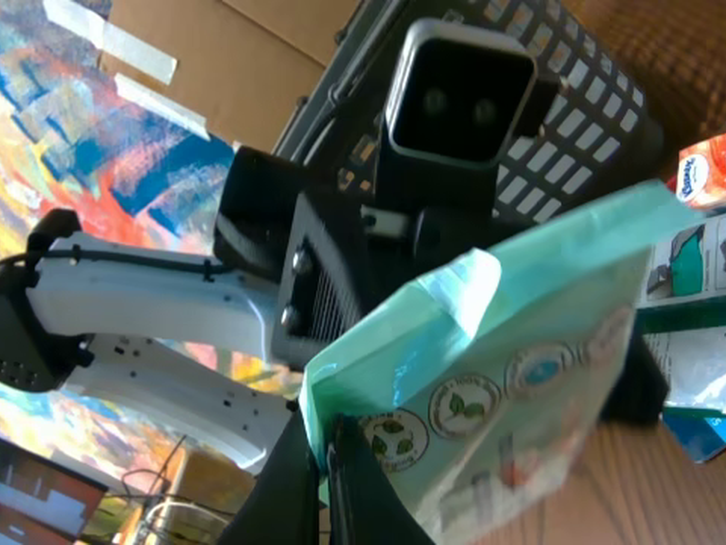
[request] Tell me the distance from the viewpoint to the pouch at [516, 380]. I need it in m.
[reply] 0.11 metres.
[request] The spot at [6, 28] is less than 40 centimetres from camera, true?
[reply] No.
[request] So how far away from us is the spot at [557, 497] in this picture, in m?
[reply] 0.39 metres.
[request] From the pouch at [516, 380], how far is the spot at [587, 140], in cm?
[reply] 38 centimetres.
